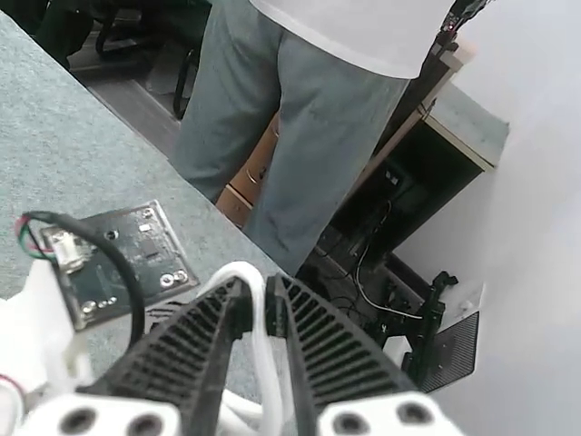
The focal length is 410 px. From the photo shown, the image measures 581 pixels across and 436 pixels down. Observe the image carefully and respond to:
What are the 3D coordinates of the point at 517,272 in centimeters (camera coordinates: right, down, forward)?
(66.5, 17.5, 118.5)

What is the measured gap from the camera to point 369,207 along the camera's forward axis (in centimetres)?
157.3

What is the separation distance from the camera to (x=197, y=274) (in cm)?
49.7

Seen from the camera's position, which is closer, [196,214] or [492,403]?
[196,214]

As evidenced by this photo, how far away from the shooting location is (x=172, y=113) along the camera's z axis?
5.445ft

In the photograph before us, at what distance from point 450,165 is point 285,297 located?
1362mm

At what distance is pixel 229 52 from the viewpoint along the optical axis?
0.663 meters

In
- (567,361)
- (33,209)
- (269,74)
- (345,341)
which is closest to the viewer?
(345,341)

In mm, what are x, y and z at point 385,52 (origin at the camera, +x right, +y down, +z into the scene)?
(129, -206, 535)

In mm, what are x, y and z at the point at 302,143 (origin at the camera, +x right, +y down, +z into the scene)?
(28, -108, 656)

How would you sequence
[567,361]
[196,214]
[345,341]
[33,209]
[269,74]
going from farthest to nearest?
[567,361] → [269,74] → [196,214] → [33,209] → [345,341]

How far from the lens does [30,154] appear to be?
49.5 centimetres

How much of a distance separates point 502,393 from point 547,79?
1023 mm

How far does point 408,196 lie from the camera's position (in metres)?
1.486

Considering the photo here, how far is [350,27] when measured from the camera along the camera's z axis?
51.6 centimetres

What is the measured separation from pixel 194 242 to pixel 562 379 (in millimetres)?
757

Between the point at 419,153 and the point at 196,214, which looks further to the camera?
the point at 419,153

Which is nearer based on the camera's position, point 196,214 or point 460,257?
point 196,214

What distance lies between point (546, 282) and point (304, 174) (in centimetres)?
76.0

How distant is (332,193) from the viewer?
28.24 inches

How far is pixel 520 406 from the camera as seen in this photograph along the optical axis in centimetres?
83.3

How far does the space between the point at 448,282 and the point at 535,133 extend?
1.921ft

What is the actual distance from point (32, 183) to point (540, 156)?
4.660ft
